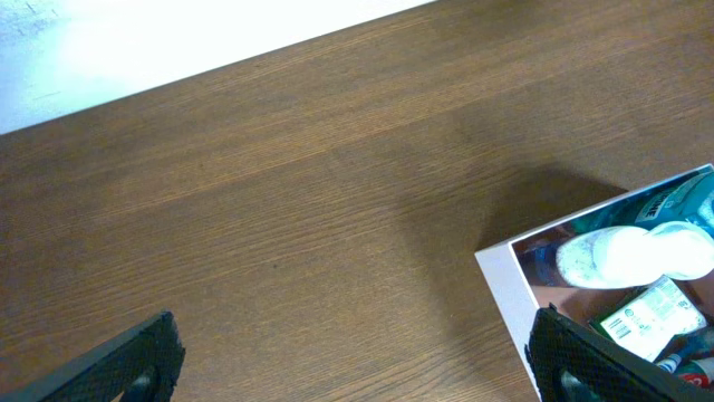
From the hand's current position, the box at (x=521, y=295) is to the right.
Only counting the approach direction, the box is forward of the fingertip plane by 167 millimetres.
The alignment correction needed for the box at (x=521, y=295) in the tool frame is 137 millimetres right and 131 millimetres down.
